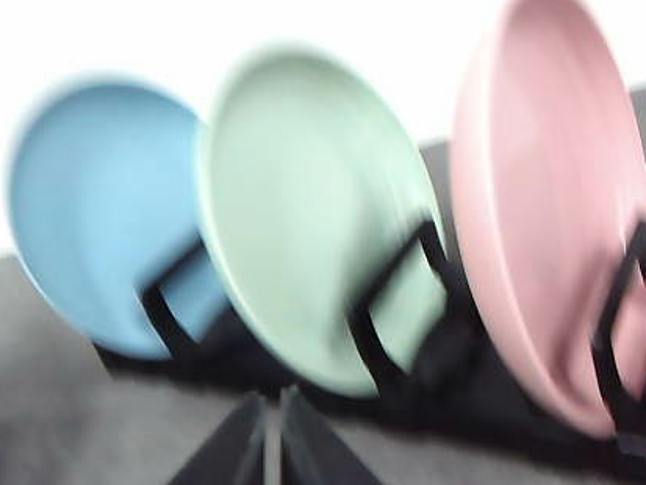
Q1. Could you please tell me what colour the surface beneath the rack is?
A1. Dark grey

Q2. Depth of the pink plate located at column 546, row 193 from the viewer (centimeters)? Round it. Don't use digits.
A2. thirty-eight centimetres

Q3. From where the camera stands, is the spot at pixel column 373, row 222 or the spot at pixel column 587, row 344 closer?
A3. the spot at pixel column 587, row 344

Q4. Measure how far the green plate located at column 323, row 237 and the pink plate located at column 546, row 193 are from each other. Use centimeters. Round it. Don't use digits.
A4. thirteen centimetres

Q5. Estimate depth: the green plate located at column 323, row 237. Use centimeters. Round it. Don't use digits.
A5. forty-three centimetres

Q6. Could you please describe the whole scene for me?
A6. Three round dishes in pastel blue, green and pink stand in a row in a black rack on a grey surface. The background at the top is bright white, and the tips of a dark gripper show at the bottom edge. The picture is tilted and somewhat blurred.

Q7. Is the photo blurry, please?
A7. Yes, it is blurry.

